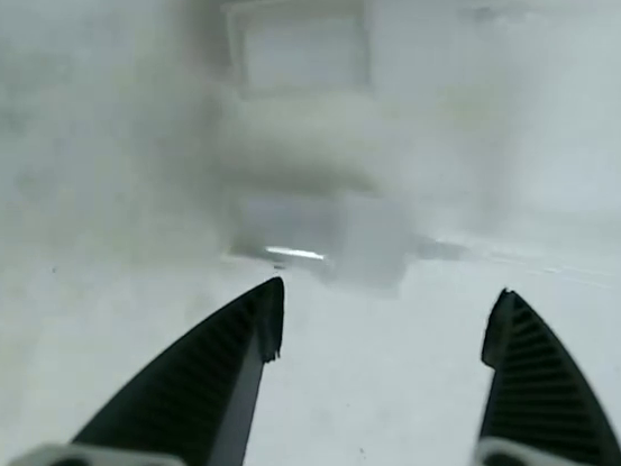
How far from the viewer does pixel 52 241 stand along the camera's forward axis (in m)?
0.13

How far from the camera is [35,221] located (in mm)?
126

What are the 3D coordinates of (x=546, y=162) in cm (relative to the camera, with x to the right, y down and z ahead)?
(6.6, -2.0, 14.4)

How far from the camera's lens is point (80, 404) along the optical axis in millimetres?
153

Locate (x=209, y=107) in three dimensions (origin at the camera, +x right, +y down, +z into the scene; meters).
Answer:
(-0.024, -0.030, 0.121)

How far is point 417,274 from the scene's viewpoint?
0.15m

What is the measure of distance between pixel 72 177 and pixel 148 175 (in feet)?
0.06

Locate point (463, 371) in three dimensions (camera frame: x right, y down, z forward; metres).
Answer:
(0.053, 0.048, 0.178)

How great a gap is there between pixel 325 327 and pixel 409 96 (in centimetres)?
7.2

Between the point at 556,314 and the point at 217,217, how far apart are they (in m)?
0.12

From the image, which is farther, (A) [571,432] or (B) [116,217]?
(B) [116,217]

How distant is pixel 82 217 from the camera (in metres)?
0.13

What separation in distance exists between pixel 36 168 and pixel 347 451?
139mm

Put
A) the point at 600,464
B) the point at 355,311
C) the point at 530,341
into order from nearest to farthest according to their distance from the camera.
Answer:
the point at 600,464 < the point at 530,341 < the point at 355,311

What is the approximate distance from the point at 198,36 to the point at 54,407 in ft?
0.38

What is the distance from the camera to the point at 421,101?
130mm

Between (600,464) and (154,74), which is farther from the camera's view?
(154,74)

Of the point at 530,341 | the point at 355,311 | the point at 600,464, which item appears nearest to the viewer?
the point at 600,464

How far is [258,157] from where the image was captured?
0.13 metres

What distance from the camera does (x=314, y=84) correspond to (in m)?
0.12

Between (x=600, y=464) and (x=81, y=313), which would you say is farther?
(x=81, y=313)

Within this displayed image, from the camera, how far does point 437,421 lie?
0.19 m
